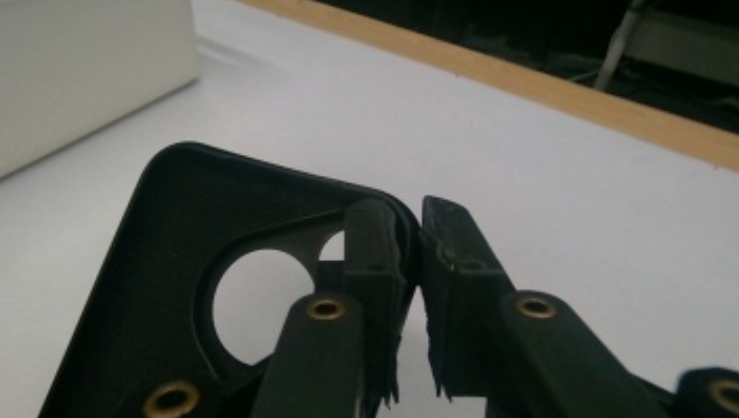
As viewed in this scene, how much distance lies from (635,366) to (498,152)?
0.158 m

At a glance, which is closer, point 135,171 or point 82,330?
point 82,330

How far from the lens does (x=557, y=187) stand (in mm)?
291

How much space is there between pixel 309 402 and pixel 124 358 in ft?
0.198

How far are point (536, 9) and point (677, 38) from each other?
2.088 feet

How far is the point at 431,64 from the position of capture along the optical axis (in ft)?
1.421

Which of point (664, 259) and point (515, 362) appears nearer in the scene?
point (515, 362)

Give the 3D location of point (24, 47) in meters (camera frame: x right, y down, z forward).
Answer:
(-0.182, -0.085, 0.235)

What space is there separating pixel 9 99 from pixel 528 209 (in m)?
0.298

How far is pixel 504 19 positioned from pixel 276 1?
5.600ft

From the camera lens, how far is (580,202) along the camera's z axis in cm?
28.2

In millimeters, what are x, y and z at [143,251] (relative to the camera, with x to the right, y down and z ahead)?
(-49, 9, 98)

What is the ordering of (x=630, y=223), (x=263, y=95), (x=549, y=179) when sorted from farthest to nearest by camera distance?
1. (x=263, y=95)
2. (x=549, y=179)
3. (x=630, y=223)

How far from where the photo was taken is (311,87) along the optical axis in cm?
36.2

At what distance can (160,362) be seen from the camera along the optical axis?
0.092m

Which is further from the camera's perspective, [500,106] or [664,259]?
[500,106]

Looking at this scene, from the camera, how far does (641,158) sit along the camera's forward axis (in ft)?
1.045

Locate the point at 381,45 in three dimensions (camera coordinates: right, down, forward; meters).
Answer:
(0.011, -0.163, 0.452)

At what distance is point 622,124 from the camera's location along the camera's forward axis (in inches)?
15.04

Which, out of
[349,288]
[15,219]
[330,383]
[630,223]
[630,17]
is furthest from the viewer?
[630,17]

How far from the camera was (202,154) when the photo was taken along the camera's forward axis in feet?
0.349

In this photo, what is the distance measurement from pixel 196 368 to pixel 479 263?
60 mm

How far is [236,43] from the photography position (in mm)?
409
